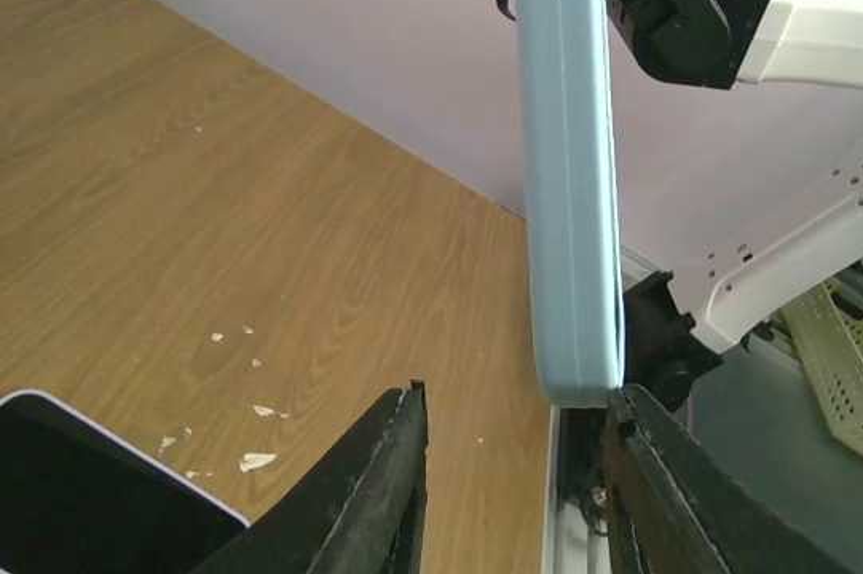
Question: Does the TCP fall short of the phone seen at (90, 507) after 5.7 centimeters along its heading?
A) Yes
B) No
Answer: A)

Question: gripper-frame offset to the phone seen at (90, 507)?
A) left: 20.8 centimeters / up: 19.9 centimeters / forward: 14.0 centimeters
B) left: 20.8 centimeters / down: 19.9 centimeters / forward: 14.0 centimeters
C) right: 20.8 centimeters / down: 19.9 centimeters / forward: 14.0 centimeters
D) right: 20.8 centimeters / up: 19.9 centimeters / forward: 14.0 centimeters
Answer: B)

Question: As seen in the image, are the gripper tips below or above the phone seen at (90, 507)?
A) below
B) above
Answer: B)

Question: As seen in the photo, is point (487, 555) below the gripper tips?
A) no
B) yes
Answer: B)

